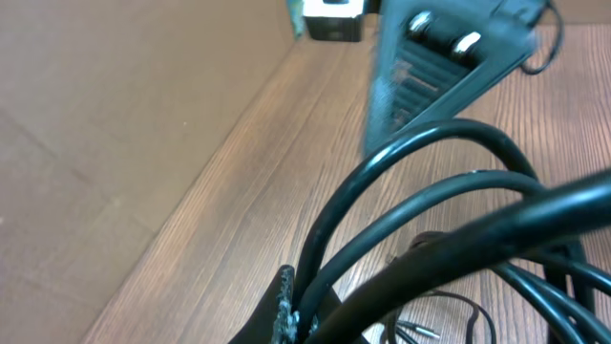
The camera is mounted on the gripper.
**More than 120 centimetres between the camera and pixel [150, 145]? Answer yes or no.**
No.

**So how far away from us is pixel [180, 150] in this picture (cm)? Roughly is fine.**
62 centimetres.

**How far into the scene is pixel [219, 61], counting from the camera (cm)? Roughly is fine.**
67 centimetres.

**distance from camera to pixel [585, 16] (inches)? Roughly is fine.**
26 inches.

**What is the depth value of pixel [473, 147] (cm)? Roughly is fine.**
55 centimetres.

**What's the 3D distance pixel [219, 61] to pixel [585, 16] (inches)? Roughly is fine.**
32 inches.

